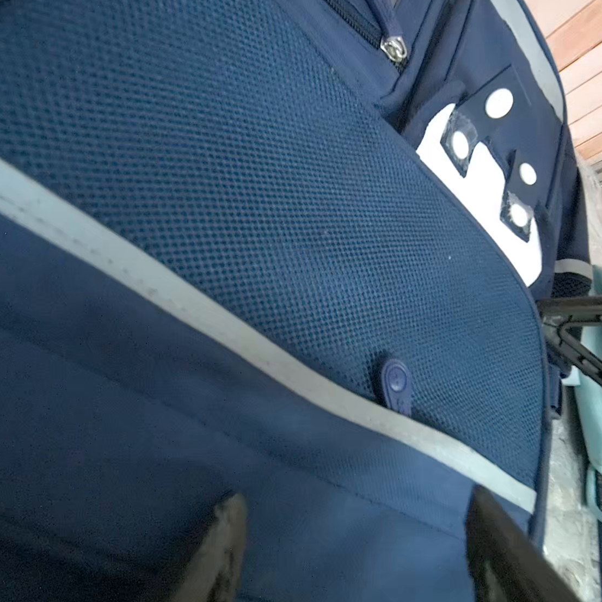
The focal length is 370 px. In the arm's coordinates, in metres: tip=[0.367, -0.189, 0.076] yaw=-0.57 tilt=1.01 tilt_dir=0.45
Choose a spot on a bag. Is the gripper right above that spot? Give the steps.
Bag: pixel (154, 239)
Going straight down, the gripper lands at: (316, 500)
Error right in the picture: about -0.053 m
Error up in the picture: about 0.059 m
Picture right, in the arm's axes = (cos(yaw), sin(yaw)) = (cos(-0.57), sin(-0.57)) = (0.842, -0.540)
Picture up, in the arm's axes = (-sin(yaw), cos(yaw)) = (0.540, 0.842)
Move = error right * picture right + error up * picture up = -0.053 * (0.842, -0.540) + 0.059 * (0.540, 0.842) = (-0.013, 0.078) m
Goal = tip + move = (0.367, -0.189) + (-0.013, 0.078) = (0.354, -0.111) m
Distance to move = sqrt((-0.013)^2 + 0.078^2) = 0.079 m
Lined up (within 0.02 m)? 0.079 >= 0.02, so no
